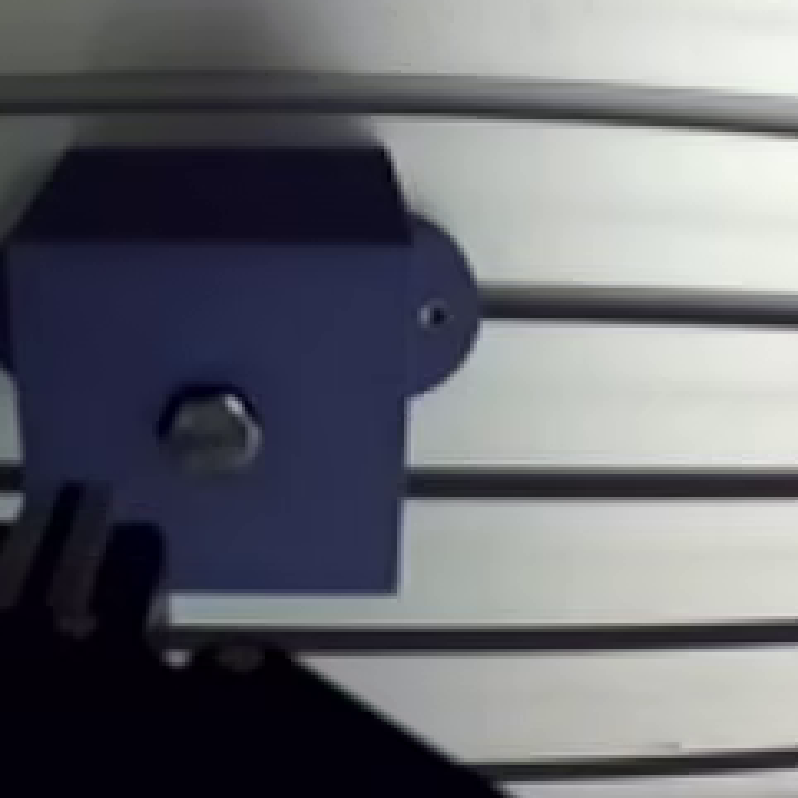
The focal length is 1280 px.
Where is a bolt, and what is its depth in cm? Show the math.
Pixel: (213, 435)
Edge pixels: (160, 433), (259, 433)
Size in pixels = 259 - 160 = 99 px
Real size ≈ 1.9 cm
Depth = focal length × real size / size in pixels = 1280 × 1.9 / 99 = 24.6 cm
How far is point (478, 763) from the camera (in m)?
0.378
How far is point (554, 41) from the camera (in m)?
0.276
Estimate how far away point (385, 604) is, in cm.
34.2
